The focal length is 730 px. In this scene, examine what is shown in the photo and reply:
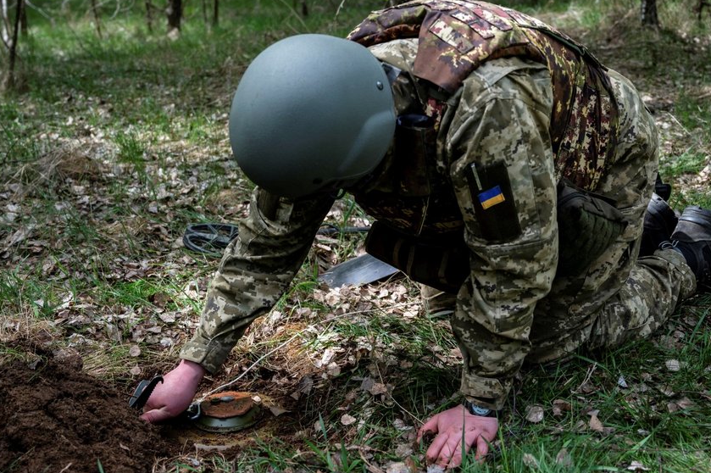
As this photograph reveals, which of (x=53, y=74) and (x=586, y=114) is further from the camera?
(x=53, y=74)

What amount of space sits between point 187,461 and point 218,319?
1.60 feet

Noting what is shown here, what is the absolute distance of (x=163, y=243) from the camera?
406cm

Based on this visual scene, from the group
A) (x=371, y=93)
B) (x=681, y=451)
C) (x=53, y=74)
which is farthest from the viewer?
(x=53, y=74)

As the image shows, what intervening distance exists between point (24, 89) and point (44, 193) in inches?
113

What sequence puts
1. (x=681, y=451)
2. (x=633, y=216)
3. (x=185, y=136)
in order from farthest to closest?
(x=185, y=136) > (x=633, y=216) > (x=681, y=451)

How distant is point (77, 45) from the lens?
931 cm

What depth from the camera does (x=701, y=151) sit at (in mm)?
4652

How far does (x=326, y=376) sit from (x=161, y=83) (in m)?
4.83

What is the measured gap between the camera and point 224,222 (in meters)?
4.23

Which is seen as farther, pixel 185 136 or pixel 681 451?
pixel 185 136

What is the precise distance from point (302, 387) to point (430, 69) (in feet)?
4.78

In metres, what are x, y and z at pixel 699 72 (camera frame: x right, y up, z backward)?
(2.95, 1.40, -6.26)

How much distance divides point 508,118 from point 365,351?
1.40 metres

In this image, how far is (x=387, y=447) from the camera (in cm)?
259

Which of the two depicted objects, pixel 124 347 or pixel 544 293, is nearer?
pixel 544 293

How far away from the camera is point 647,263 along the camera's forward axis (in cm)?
330

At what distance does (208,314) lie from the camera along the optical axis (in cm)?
262

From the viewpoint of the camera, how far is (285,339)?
10.7 ft

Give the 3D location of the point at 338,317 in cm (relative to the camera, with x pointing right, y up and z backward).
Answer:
(-8, -37, -331)

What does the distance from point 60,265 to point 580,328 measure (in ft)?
8.14

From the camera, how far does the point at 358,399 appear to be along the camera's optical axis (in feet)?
9.27

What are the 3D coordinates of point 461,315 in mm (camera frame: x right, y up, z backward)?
(353, -264, -2431)
